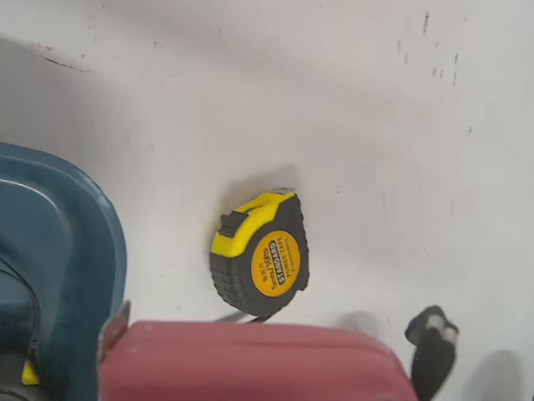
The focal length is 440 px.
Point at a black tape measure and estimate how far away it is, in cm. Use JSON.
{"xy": [261, 242], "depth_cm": 29.8}
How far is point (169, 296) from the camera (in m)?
0.310
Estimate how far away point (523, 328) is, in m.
0.573
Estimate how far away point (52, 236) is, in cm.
25.8
